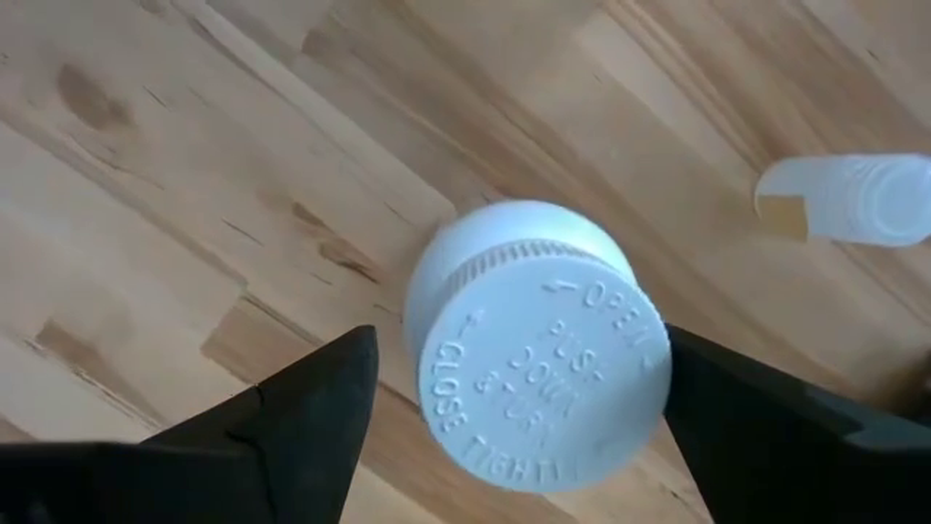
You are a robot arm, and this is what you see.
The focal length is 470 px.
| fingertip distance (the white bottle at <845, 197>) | 14 cm. |
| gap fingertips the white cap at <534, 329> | 2 cm. |
